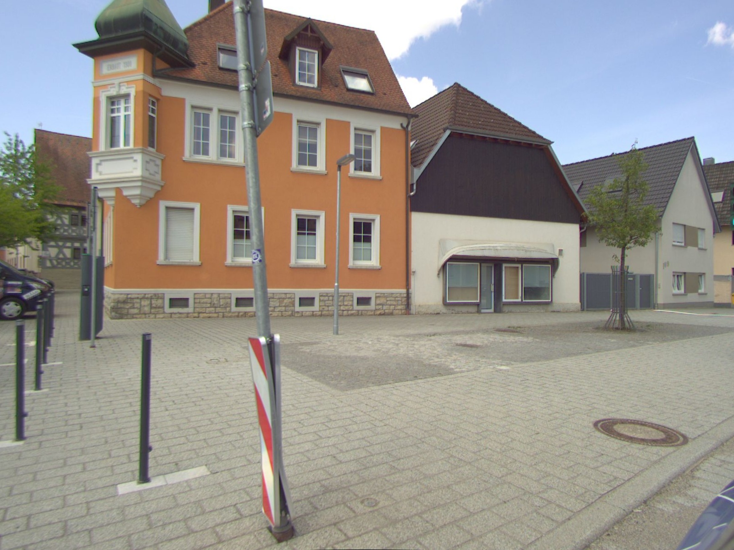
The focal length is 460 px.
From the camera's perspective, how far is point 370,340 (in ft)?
32.5

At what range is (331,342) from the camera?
9.58 meters

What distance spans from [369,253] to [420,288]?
2456 millimetres

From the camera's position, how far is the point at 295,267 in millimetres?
16287

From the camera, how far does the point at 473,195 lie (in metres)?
19.0

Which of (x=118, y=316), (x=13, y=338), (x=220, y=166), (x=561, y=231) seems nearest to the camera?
(x=13, y=338)

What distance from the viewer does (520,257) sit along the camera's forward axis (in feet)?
65.2

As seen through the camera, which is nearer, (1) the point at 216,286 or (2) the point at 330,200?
(1) the point at 216,286

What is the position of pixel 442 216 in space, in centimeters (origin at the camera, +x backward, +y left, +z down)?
(-1849, -309, -229)

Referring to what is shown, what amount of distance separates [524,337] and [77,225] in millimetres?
43022

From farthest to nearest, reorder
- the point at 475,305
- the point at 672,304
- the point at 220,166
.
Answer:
1. the point at 672,304
2. the point at 475,305
3. the point at 220,166

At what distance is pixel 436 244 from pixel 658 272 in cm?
1329

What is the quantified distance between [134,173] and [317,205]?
6.00 meters

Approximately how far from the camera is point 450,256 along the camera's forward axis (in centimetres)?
1849

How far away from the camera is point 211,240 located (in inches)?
602

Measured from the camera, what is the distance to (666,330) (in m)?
12.4

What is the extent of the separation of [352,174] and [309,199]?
6.34 ft

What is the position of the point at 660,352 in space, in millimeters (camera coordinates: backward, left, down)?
(-8740, -5612, 1423)

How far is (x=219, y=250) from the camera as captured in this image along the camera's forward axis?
15.4 metres

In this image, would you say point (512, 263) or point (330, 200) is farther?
point (512, 263)

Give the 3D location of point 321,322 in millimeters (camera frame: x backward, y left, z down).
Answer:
(-13664, 1347, 1379)

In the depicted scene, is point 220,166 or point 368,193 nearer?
point 220,166

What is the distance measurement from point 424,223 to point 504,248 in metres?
3.48
